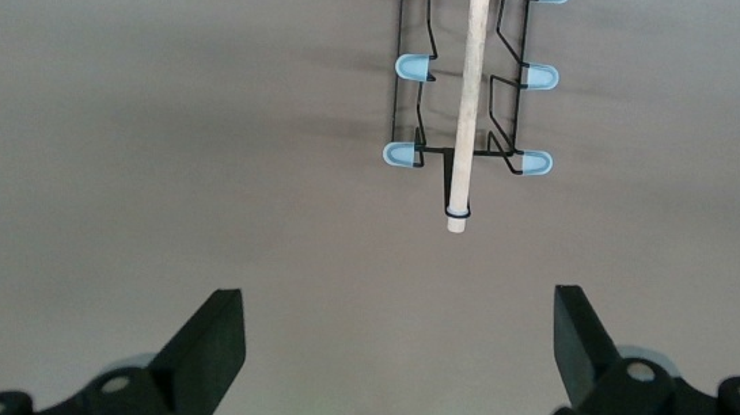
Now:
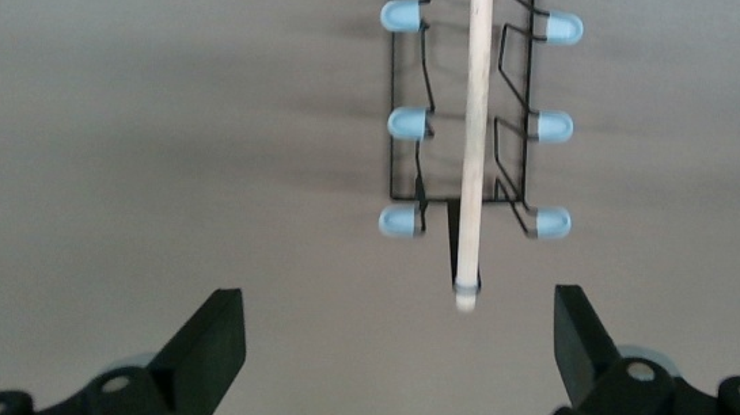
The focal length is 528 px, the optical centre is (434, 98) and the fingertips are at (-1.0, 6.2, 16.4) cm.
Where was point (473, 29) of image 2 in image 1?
out of view
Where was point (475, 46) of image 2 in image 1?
out of view
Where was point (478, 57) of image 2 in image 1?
[478, 8]
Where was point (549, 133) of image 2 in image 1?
[537, 81]
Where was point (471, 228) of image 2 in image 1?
[464, 161]
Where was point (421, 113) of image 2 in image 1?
[425, 59]
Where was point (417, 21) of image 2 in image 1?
out of view
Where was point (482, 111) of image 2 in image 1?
[479, 55]
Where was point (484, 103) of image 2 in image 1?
[480, 51]
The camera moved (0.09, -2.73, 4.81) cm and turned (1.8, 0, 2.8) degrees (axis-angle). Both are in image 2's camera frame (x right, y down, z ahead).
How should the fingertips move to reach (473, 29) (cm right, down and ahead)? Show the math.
In image 1: out of view, so can't triangulate
Estimated depth ≈ 31.8 cm
Right of the camera = (x - centre x) · depth / focal length = (473 - 434) · 31.8 / 528 = 2.3 cm
Down from the camera = (y - centre y) · depth / focal length = (29 - 98) · 31.8 / 528 = -4.2 cm
Offset = (right, down, depth) - fingertips = (2.3, -4.2, 31.8) - (-1.0, 6.2, 16.4) = (3.3, -10.4, 15.4) cm
Between the fingers? no
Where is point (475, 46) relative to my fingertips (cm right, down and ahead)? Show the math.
In image 1: out of view, so can't triangulate
Estimated depth ≈ 31.9 cm
Right of the camera = (x - centre x) · depth / focal length = (475 - 434) · 31.9 / 528 = 2.5 cm
Down from the camera = (y - centre y) · depth / focal length = (46 - 98) · 31.9 / 528 = -3.1 cm
Offset = (right, down, depth) - fingertips = (2.5, -3.1, 31.9) - (-1.0, 6.2, 16.4) = (3.5, -9.3, 15.5) cm
Between the fingers? no
